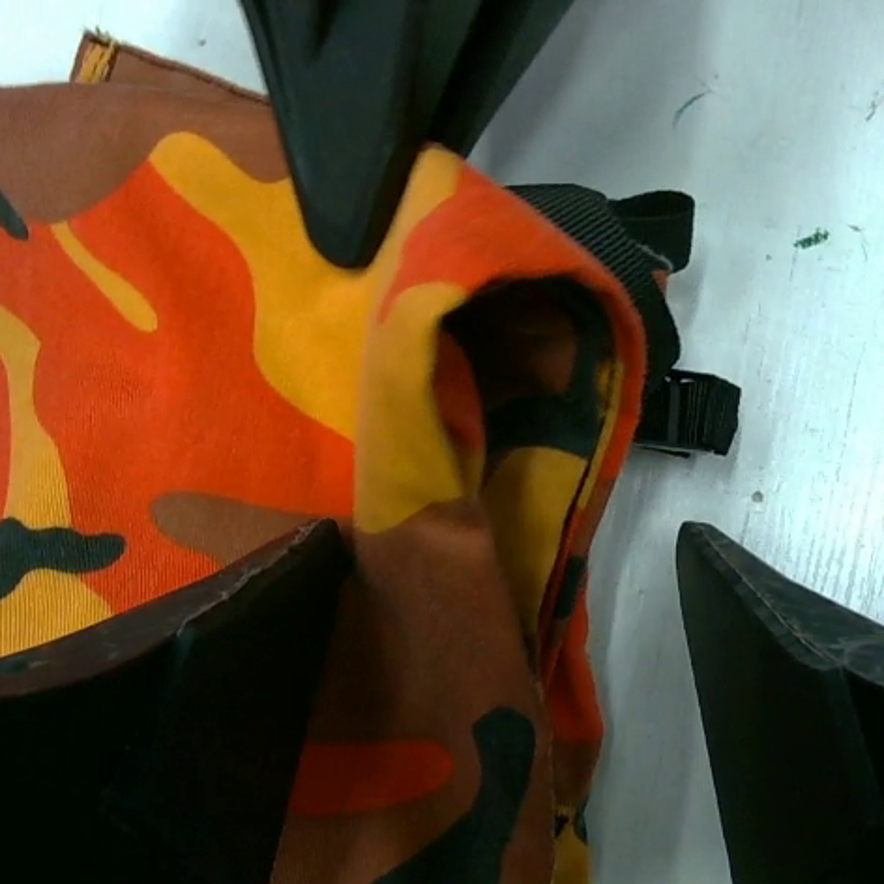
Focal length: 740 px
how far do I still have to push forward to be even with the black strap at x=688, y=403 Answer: Roughly 28 mm.
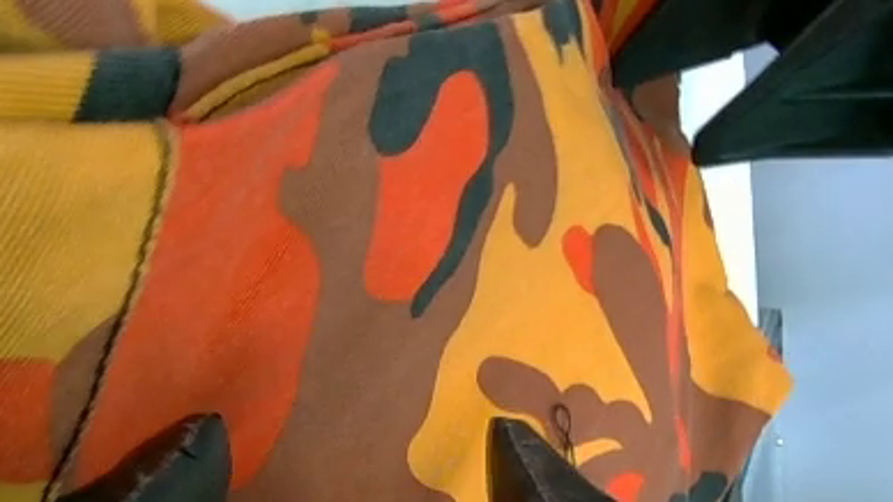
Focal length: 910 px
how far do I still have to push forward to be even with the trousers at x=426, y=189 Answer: Roughly 69 mm.
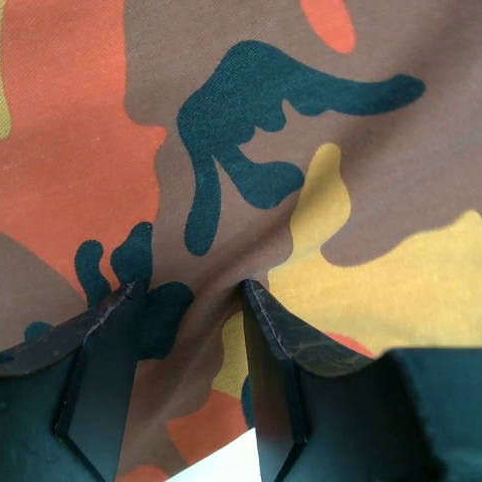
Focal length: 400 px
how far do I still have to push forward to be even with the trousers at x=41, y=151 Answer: Roughly 26 mm.
